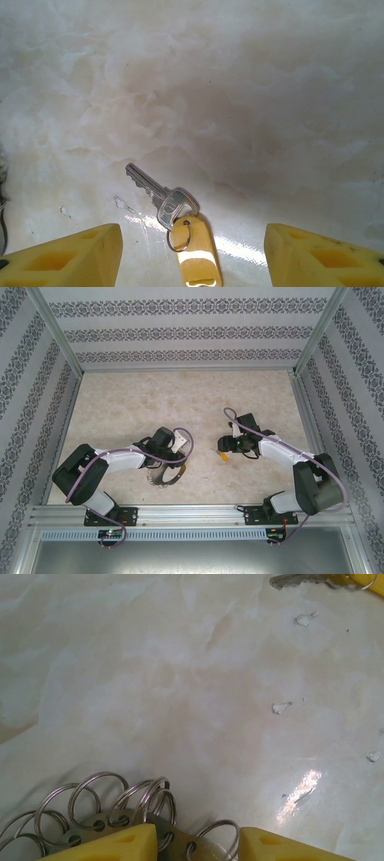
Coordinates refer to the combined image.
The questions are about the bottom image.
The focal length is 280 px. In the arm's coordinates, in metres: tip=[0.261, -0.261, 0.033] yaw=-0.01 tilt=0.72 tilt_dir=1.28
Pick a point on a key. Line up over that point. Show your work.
Key: at (343, 577)
Where the gripper would land: (186, 833)
Offset right in the image ≈ 0.086 m
Offset up in the image ≈ 0.134 m
Image right, in the arm's axes = (cos(yaw), sin(yaw)) = (cos(-0.01), sin(-0.01)) = (1.000, -0.010)
Image up, in the arm's axes = (-sin(yaw), cos(yaw)) = (0.010, 1.000)
Move = offset right × image right + offset up × image up = 0.086 × (1.000, -0.010) + 0.134 × (0.010, 1.000) = (0.087, 0.133) m
Goal = tip + move = (0.261, -0.261) + (0.087, 0.133) = (0.348, -0.128) m
Length of the move = √(0.087² + 0.133²) = 0.159 m
Lined up before moving (within 0.02 m)? 0.159 ≥ 0.02, so no
